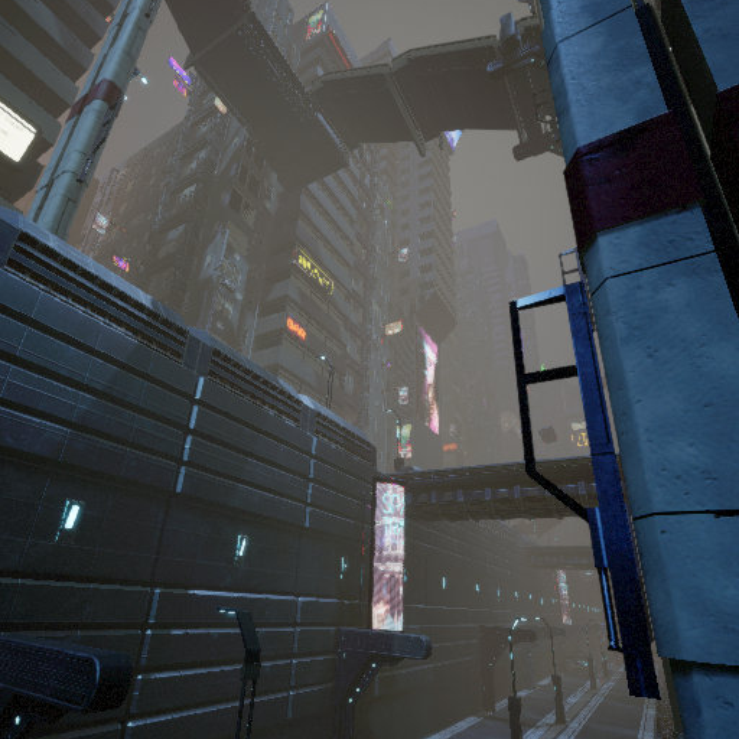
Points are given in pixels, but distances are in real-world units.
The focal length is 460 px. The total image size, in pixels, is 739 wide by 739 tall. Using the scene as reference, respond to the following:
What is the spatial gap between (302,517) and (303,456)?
226cm

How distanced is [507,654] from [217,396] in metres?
34.0

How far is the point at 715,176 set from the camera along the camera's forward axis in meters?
4.71

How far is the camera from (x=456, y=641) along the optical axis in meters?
27.8

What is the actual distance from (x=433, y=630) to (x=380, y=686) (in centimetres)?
648

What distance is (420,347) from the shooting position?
72677 mm

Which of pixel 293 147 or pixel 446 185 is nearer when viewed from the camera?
pixel 293 147

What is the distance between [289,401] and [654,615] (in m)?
15.9

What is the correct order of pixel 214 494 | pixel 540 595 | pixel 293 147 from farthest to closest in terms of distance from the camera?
pixel 540 595
pixel 293 147
pixel 214 494

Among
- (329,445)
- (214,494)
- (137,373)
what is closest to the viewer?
(137,373)

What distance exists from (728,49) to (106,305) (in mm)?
12703

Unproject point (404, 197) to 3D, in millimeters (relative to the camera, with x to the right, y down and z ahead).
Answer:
(5372, -27250, 75501)

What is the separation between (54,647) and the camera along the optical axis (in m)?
6.95

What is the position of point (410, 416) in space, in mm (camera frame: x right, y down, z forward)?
(4965, 5961, 57664)

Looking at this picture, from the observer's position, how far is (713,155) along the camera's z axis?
15.8 feet

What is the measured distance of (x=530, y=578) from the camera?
47661 millimetres

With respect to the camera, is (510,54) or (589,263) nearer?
(589,263)

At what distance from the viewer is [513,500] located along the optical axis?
2147cm

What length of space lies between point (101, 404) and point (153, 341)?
292cm

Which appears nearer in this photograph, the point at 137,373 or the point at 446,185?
the point at 137,373

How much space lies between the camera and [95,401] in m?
10.7

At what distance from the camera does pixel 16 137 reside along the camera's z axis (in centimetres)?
2122

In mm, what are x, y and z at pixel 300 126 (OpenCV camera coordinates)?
(-5271, -18192, 35544)
